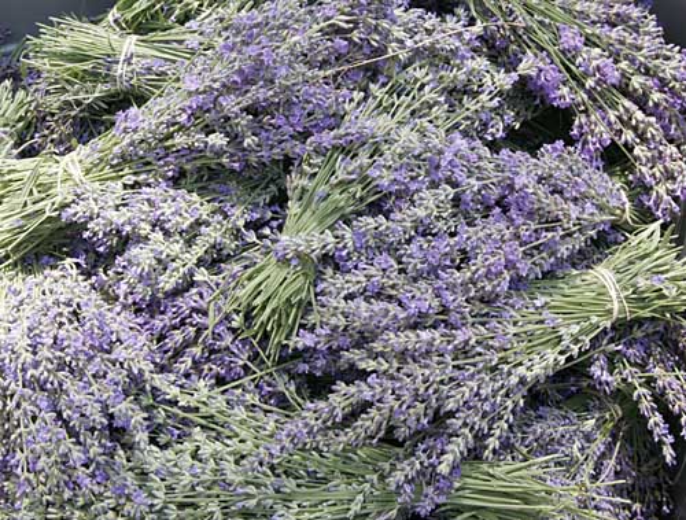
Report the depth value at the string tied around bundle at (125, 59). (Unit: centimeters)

91.1 centimeters

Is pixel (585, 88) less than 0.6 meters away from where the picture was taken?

No

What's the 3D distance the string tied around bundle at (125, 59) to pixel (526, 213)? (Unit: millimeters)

338 millimeters

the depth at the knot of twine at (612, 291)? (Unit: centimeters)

83.2 centimeters

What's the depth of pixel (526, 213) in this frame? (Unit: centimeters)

82.6 centimeters

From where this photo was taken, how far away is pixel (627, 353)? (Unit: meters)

0.849 meters

